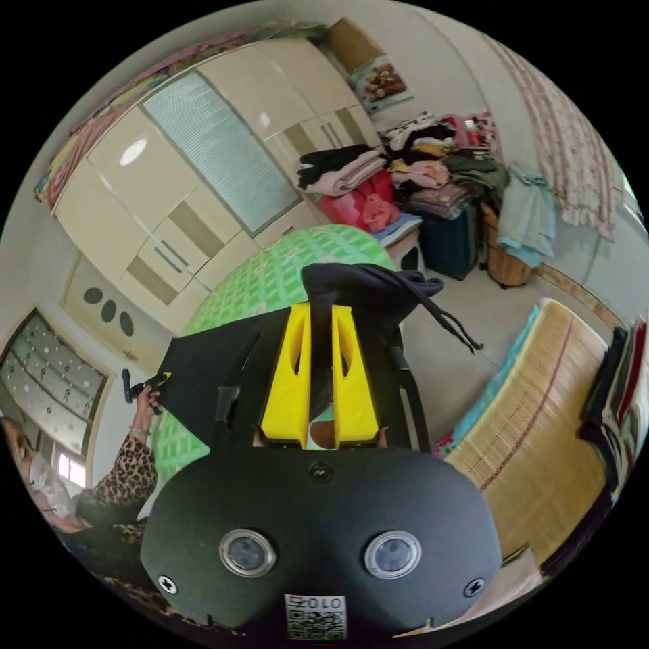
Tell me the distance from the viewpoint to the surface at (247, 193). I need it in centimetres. 100.3
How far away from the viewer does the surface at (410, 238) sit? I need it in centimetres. 101.5
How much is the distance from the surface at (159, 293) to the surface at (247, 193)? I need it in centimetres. 93.9
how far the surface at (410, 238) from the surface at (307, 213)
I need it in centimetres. 74.5
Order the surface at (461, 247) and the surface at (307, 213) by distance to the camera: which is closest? surface at (461, 247)
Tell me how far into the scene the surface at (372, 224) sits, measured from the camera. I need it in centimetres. 99.1
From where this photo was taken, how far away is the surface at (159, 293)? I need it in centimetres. 104.8
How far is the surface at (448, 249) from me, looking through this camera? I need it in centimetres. 101.5
